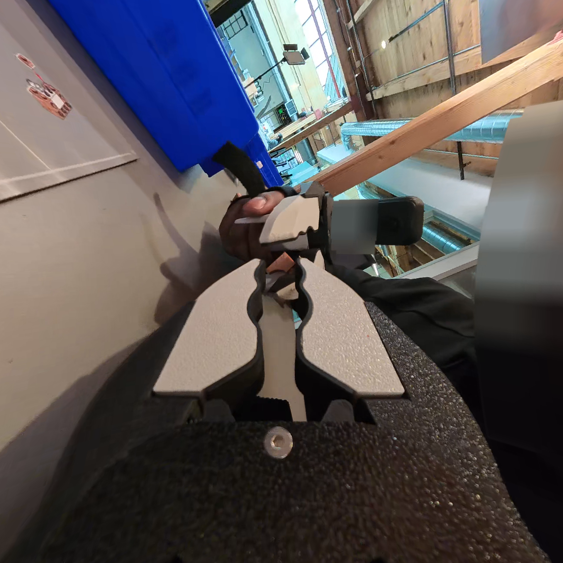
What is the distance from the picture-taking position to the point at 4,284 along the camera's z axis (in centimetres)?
8.6

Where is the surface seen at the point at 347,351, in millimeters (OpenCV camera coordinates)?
(20, 22, 73)

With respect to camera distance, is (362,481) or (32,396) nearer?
(362,481)

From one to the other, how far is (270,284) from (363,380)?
0.293 ft

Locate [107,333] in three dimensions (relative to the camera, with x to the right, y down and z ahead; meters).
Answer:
(-0.083, 0.025, 0.113)

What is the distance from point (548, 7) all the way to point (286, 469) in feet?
8.023

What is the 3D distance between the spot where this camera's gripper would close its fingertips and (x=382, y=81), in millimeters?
5626

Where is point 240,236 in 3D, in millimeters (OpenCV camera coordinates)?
(-39, -43, 228)

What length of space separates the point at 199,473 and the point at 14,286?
0.101m

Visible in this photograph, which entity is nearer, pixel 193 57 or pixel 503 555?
pixel 503 555

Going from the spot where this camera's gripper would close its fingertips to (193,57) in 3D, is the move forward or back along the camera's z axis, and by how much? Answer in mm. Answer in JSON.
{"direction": "forward", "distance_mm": 59}

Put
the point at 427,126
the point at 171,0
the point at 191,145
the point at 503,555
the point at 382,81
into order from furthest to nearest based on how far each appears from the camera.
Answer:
the point at 382,81, the point at 427,126, the point at 191,145, the point at 171,0, the point at 503,555

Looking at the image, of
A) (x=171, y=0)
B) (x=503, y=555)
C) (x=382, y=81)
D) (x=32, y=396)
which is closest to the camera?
(x=503, y=555)

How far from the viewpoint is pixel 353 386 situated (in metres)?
0.064

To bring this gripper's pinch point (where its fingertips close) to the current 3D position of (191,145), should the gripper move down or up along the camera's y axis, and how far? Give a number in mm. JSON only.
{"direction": "up", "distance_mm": 133}

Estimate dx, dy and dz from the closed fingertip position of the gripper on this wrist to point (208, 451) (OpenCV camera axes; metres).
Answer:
(-0.014, 0.045, -0.095)

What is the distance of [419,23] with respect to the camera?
3003mm

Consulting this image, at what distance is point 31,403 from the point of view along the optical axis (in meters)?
0.079

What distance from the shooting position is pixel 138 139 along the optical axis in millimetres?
218

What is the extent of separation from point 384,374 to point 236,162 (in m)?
0.190

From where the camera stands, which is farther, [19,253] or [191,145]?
[191,145]

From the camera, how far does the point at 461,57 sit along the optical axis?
254.4cm

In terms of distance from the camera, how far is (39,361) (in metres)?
0.086

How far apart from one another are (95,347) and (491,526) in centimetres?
13.6

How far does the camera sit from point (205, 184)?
33.1 centimetres

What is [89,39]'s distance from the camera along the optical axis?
0.640ft

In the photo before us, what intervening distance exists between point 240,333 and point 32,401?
7.4 centimetres
